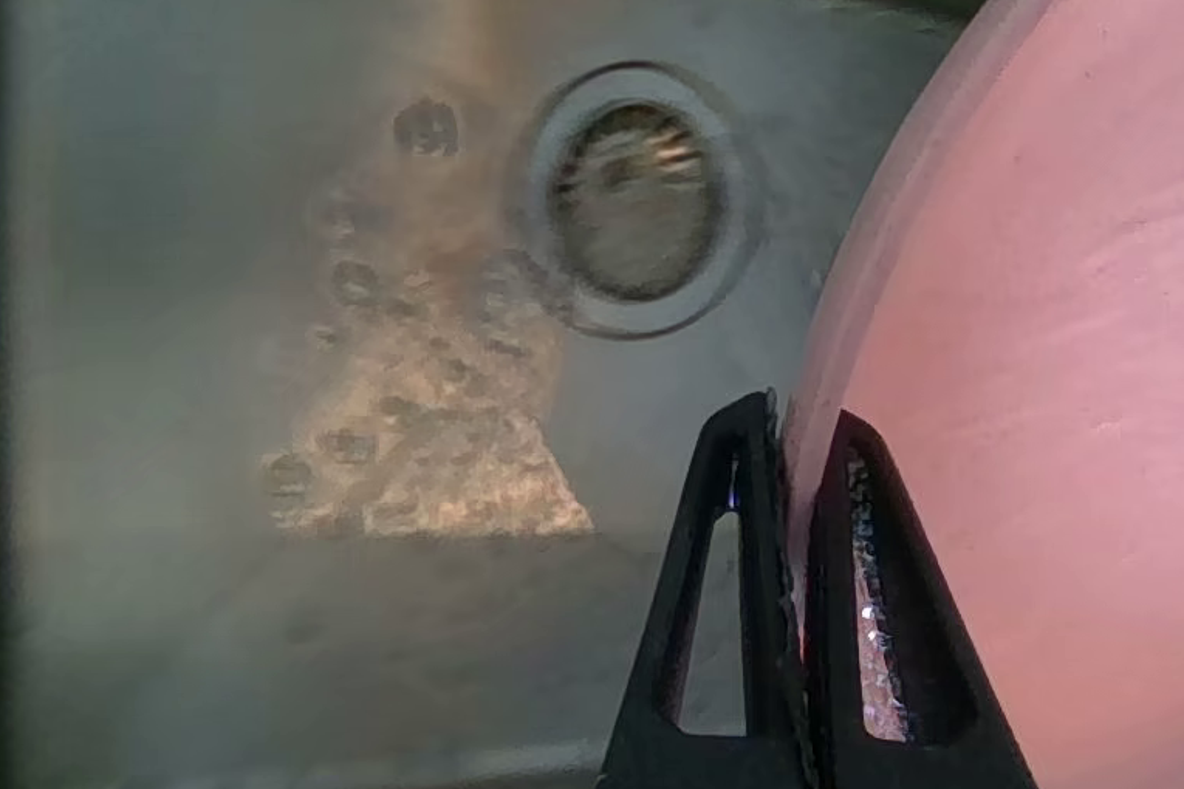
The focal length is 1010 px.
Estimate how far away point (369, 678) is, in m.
0.421
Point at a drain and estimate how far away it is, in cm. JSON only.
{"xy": [638, 200], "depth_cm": 42.1}
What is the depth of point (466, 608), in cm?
43.4
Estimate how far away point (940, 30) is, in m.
0.463
